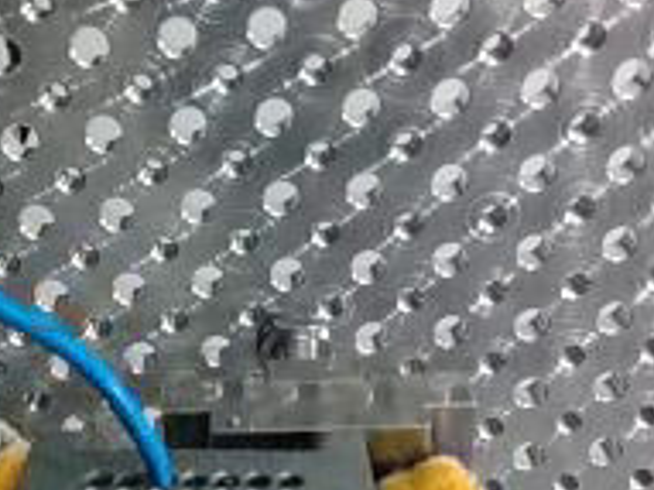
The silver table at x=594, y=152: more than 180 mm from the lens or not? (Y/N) Y
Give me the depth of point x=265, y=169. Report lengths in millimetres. 248
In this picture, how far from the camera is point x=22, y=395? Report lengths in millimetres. 263
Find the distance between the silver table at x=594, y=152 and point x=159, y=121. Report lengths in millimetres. 103
